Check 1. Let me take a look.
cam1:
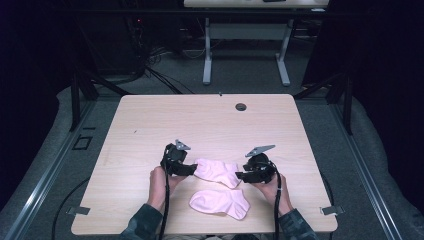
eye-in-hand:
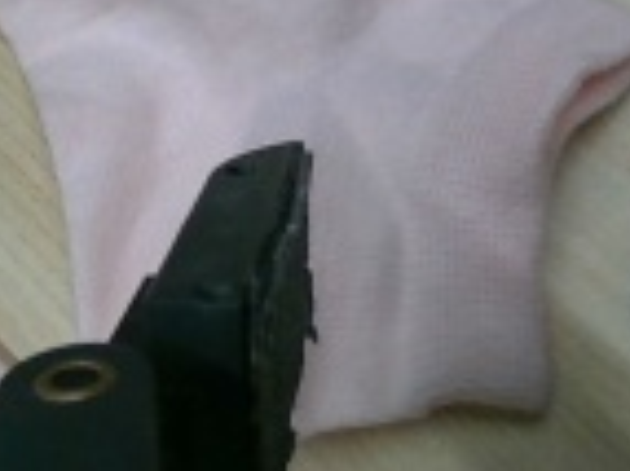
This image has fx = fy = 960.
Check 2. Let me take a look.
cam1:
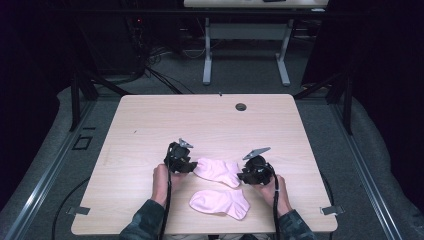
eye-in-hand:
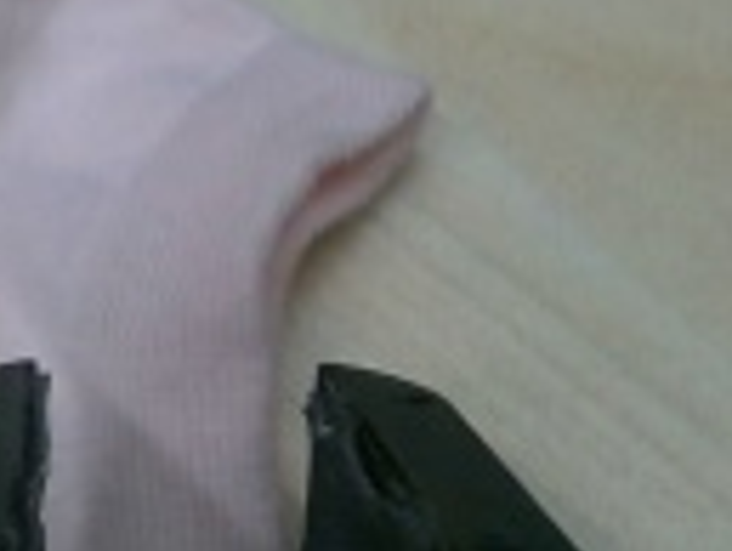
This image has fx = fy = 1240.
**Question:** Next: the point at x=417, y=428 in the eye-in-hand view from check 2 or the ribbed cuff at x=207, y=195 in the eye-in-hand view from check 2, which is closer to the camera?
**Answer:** It's the point at x=417, y=428 in the eye-in-hand view from check 2.

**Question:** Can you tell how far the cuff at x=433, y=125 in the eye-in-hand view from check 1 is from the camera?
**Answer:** I'd estimate 14.4 centimetres.

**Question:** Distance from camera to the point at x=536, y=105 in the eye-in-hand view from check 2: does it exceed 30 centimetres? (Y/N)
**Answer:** N

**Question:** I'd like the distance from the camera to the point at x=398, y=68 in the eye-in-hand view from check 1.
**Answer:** Looks like 14.9 centimetres.

